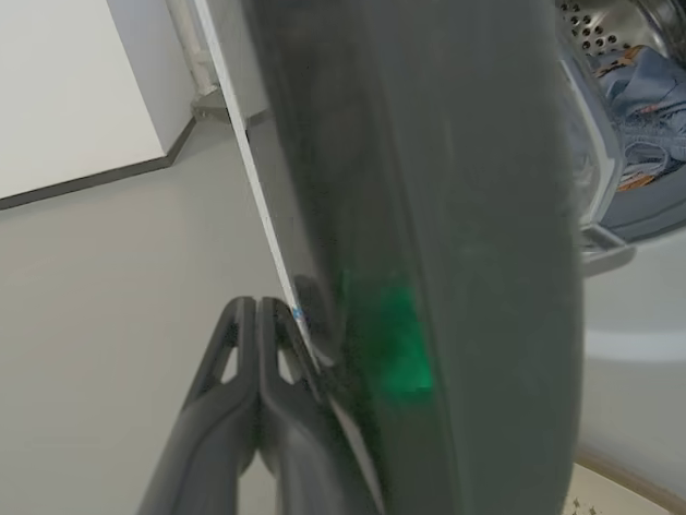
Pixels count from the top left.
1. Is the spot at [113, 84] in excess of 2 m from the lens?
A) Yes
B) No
B)
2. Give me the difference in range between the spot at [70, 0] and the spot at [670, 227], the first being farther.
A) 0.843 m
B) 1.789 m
A)
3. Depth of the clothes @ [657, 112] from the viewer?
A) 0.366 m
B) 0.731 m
A)
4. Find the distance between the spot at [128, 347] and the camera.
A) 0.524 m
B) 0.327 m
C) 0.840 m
C)
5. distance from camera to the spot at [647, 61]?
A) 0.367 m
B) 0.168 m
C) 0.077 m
A)
